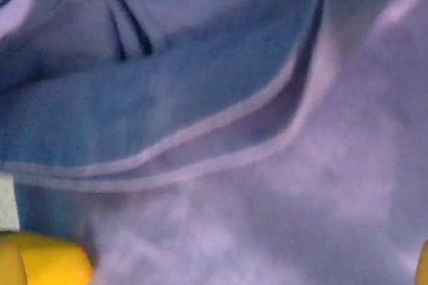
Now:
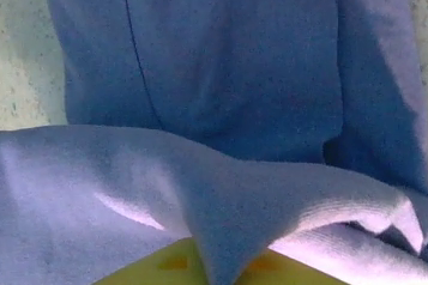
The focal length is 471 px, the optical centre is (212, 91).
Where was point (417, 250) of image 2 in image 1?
out of view
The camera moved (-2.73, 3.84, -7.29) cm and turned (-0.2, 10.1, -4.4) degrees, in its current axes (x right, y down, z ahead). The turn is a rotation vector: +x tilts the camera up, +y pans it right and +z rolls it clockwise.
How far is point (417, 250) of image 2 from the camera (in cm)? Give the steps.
Same point in image 1: out of view, so can't triangulate
Depth by eye ≈ 18.8 cm
